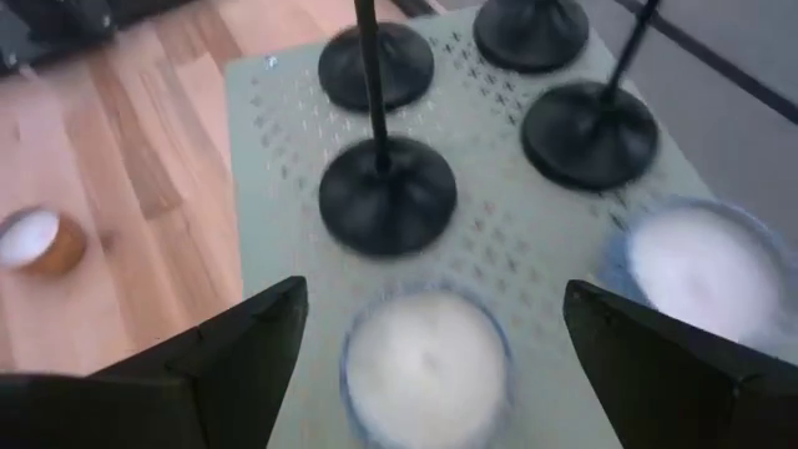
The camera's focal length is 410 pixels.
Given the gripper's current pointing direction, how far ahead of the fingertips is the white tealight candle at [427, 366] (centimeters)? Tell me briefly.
Approximately 1.5 cm.
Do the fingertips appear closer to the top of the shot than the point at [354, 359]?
Yes.
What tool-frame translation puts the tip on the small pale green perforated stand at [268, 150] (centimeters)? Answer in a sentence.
Head 8.3 cm to the left, 1.6 cm up and 12.9 cm forward.
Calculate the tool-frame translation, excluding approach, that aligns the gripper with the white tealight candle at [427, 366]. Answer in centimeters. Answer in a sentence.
To center the white tealight candle at [427, 366] on the tool axis, the gripper moves 0.1 cm to the left and 3.6 cm down.
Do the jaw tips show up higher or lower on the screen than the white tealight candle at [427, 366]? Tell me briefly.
The jaw tips are higher in the picture.
